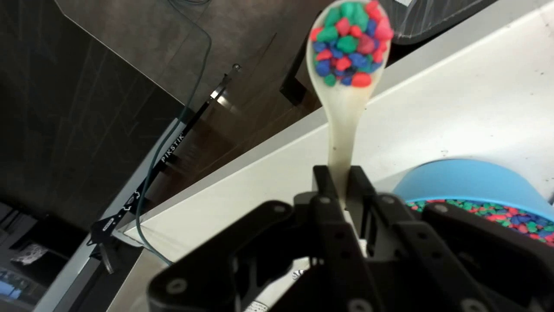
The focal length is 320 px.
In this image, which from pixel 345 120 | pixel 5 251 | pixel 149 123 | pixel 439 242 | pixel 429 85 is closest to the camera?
pixel 439 242

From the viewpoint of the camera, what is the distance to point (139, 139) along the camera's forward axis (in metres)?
2.31

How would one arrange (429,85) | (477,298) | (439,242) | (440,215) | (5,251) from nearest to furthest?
(477,298) → (439,242) → (440,215) → (429,85) → (5,251)

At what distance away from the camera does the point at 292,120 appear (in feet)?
1.41

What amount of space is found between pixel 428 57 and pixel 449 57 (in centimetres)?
2.0

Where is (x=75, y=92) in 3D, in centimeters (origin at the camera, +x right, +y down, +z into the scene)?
(-135.3, -42.5, 210.4)

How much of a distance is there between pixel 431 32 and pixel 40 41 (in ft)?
6.87

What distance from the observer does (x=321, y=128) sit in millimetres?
326

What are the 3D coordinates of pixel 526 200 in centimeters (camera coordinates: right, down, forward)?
(18.0, 3.2, 23.2)

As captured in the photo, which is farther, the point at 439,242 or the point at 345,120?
the point at 345,120

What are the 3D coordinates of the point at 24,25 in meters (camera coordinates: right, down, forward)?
(-1.392, -0.717, 1.736)

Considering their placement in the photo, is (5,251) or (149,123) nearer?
(149,123)

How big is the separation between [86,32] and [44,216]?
453.4 cm

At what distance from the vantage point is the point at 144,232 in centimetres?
87.2

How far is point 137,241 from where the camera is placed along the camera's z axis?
0.96 m

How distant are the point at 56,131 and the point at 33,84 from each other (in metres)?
0.58

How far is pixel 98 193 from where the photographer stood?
358.5 centimetres

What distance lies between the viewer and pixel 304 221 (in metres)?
0.12

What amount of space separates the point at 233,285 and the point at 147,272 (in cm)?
104.6

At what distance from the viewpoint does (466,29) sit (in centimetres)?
22.9

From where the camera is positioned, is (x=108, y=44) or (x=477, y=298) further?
(x=108, y=44)

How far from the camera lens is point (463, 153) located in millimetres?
290

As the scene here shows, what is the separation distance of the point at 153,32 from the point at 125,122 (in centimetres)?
92.7
